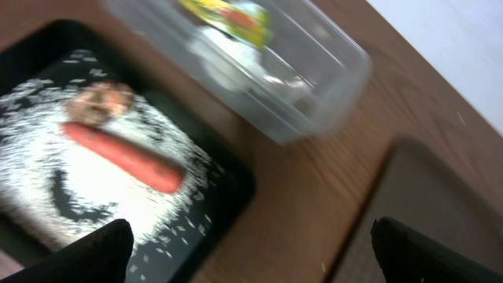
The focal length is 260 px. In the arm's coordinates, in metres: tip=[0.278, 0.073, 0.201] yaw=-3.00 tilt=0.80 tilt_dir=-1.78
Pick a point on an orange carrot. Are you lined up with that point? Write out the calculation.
Orange carrot: at (137, 161)
Where the gripper would land, going straight down: (188, 221)
Offset right in the picture ≈ -0.059 m
Offset up in the picture ≈ 0.057 m
Picture right, in the arm's axes = (cos(yaw), sin(yaw)) = (cos(-3.00), sin(-3.00)) = (-0.990, -0.141)
Picture up, in the arm's axes = (-sin(yaw), cos(yaw)) = (0.141, -0.990)
Move = offset right × picture right + offset up × picture up = -0.059 × (-0.990, -0.141) + 0.057 × (0.141, -0.990) = (0.066, -0.048) m
Target = tip + move = (0.278, 0.073) + (0.066, -0.048) = (0.344, 0.025) m
Length of the move = √(0.066² + (-0.048)²) = 0.082 m
Lined up (within 0.02 m)? 0.082 ≥ 0.02, so no
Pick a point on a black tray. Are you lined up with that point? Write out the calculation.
Black tray: at (30, 59)
Where the gripper would land, going straight down: (188, 221)
Offset right in the picture ≈ -0.171 m
Offset up in the picture ≈ 0.155 m
Picture right, in the arm's axes = (cos(yaw), sin(yaw)) = (cos(-3.00), sin(-3.00)) = (-0.990, -0.141)
Picture up, in the arm's axes = (-sin(yaw), cos(yaw)) = (0.141, -0.990)
Move = offset right × picture right + offset up × picture up = -0.171 × (-0.990, -0.141) + 0.155 × (0.141, -0.990) = (0.191, -0.129) m
Target = tip + move = (0.278, 0.073) + (0.191, -0.129) = (0.469, -0.056) m
Length of the move = √(0.191² + (-0.129)²) = 0.230 m
Lined up (within 0.02 m)? 0.230 ≥ 0.02, so no
